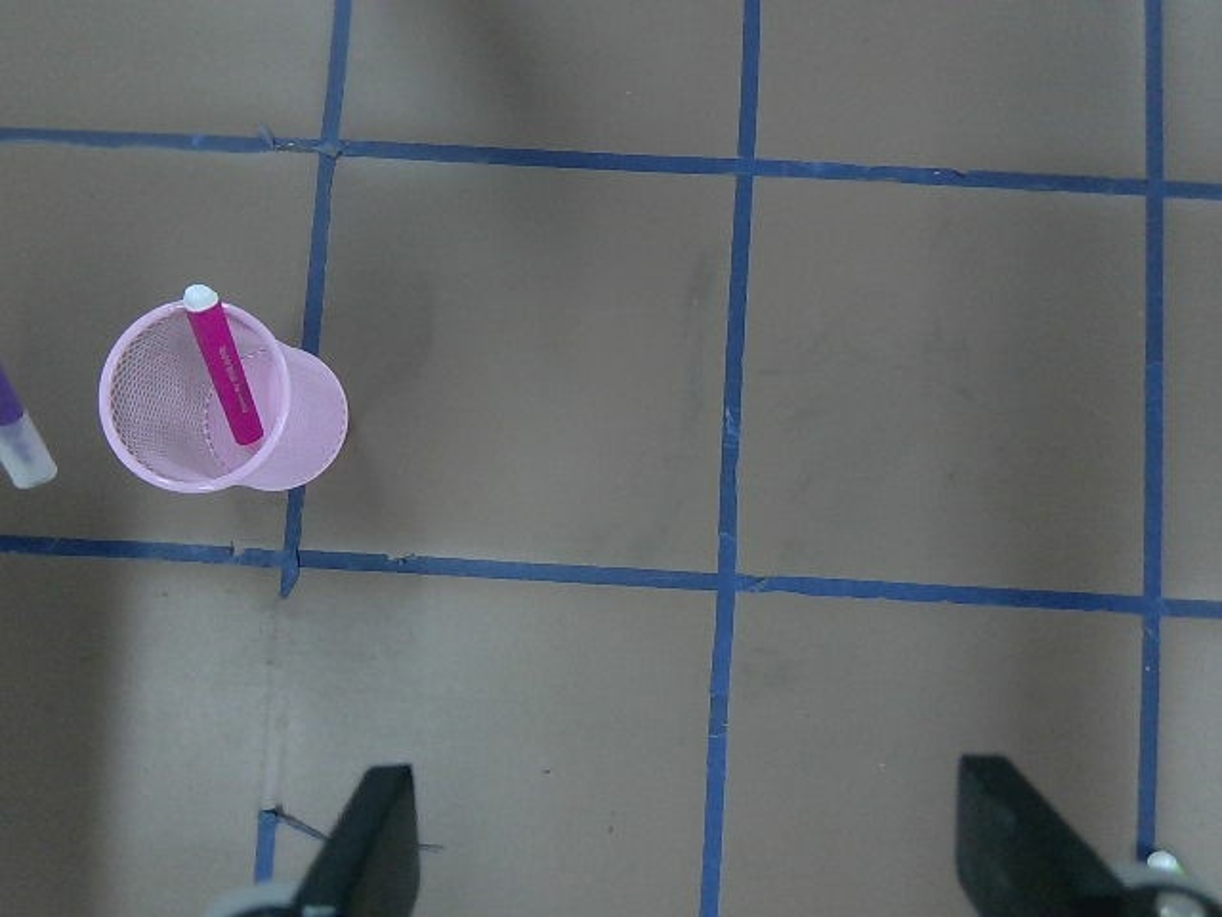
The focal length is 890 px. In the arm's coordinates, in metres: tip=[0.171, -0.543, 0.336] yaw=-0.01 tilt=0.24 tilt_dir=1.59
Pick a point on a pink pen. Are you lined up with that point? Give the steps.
Pink pen: at (201, 300)
Spot straight below the gripper: (645, 640)
Error right in the image ≈ -0.193 m
Error up in the image ≈ 0.160 m
Image right, in the arm's axes = (cos(yaw), sin(yaw)) = (cos(-0.01), sin(-0.01)) = (1.000, -0.010)
Image up, in the arm's axes = (-sin(yaw), cos(yaw)) = (0.010, 1.000)
Move = error right · image right + error up · image up = -0.193 · (1.000, -0.010) + 0.160 · (0.010, 1.000) = (-0.191, 0.162) m
New position = tip + move = (0.171, -0.543) + (-0.191, 0.162) = (-0.020, -0.381) m
Length of the move = √((-0.191)² + 0.162²) = 0.250 m
Lined up (within 0.02 m)? 0.250 ≥ 0.02, so no
